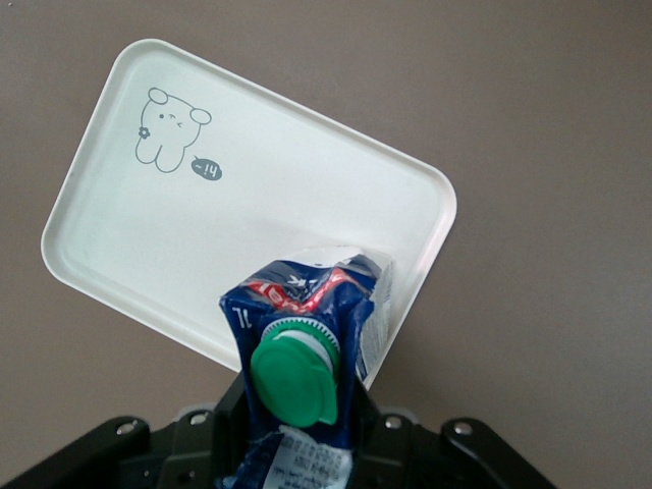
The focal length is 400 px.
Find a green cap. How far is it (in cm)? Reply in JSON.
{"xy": [295, 361], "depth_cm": 11.2}
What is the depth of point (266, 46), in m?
0.326
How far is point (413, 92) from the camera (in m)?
0.319
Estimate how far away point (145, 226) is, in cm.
33.7
